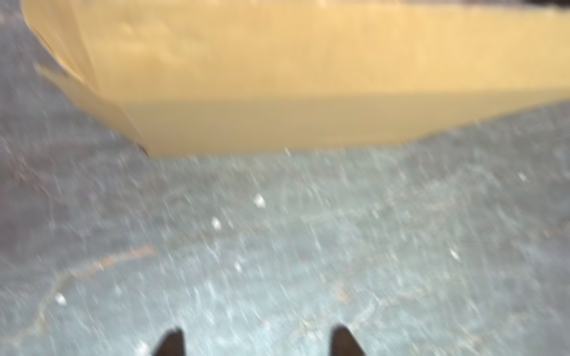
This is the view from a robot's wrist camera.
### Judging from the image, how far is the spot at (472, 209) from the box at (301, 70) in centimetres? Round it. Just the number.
36

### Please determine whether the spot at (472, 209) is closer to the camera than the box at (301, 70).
nope

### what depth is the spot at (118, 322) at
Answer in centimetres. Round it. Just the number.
30

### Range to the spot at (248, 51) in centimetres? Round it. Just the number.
12

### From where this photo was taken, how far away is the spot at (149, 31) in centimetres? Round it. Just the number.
11

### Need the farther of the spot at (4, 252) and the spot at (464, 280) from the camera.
spot at (464, 280)

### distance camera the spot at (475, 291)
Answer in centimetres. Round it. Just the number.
40

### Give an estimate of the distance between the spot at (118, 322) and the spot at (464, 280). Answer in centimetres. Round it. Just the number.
35

